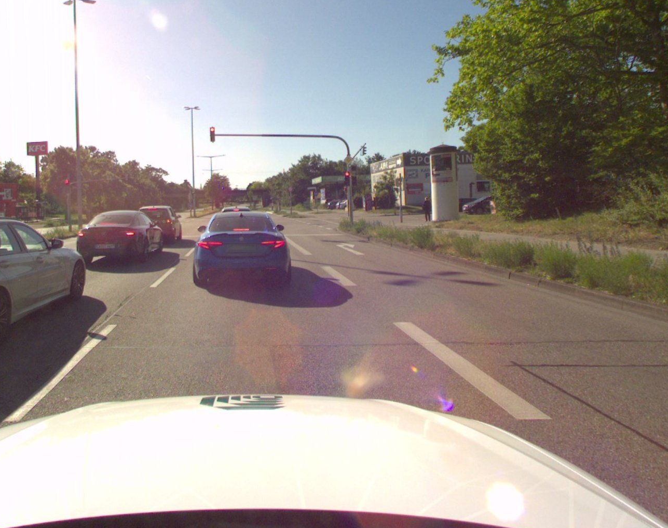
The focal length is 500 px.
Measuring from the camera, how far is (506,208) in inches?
869

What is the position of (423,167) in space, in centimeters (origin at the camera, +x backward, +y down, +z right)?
(-6177, -1141, 1000)

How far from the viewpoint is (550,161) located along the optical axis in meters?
19.0

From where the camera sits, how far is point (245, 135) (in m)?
28.2

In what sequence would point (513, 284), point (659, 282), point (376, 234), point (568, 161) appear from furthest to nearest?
point (376, 234), point (568, 161), point (513, 284), point (659, 282)

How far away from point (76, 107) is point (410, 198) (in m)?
42.2

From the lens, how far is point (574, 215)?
1921 centimetres

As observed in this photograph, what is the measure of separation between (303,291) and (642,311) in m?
4.78

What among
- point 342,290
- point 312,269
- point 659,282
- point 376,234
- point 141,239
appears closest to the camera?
point 659,282

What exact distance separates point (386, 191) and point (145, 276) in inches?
2047

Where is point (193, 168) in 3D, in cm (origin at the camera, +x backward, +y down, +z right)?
(-6267, -1217, -1848)

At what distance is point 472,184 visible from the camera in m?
60.4

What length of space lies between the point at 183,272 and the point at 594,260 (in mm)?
8379

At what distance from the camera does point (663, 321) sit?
7.52m

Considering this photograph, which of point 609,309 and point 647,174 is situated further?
point 647,174

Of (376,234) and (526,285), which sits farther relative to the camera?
(376,234)

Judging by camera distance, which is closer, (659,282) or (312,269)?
(659,282)

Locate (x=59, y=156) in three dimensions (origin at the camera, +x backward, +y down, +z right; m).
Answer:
(-66.83, -15.31, -40.41)

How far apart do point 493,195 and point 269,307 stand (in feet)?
54.7

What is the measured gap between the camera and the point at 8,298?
17.7ft

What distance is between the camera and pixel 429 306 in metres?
8.01

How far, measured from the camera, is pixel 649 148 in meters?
15.1

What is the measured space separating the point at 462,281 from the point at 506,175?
1119 cm
